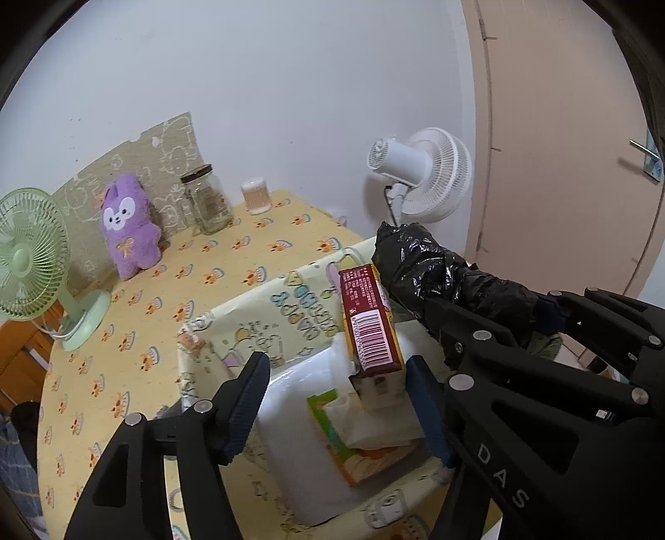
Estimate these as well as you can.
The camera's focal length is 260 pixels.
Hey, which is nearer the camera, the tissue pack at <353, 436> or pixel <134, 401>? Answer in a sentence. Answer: The tissue pack at <353, 436> is in front.
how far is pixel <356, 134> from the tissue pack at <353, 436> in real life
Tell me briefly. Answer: 0.756 metres or so.
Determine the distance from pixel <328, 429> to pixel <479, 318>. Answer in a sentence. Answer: I'd say 0.118 metres.
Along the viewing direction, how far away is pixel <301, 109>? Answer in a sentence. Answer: It's about 0.535 metres away.
